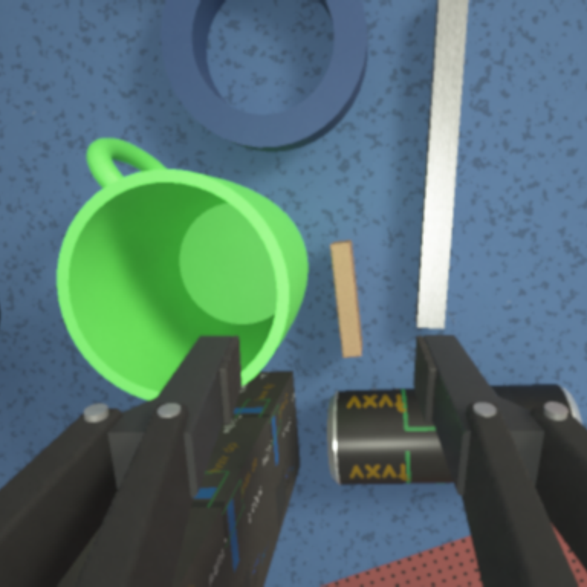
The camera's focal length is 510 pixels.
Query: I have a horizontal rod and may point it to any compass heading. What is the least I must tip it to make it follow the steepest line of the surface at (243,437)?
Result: 90 degrees
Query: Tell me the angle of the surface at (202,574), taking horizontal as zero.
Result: 90 degrees
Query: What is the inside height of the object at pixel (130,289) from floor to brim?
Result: 10 centimeters
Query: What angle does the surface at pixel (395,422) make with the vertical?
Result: 51 degrees
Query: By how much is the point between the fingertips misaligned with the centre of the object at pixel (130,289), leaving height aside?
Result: 7 centimeters
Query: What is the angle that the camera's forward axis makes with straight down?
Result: 13 degrees
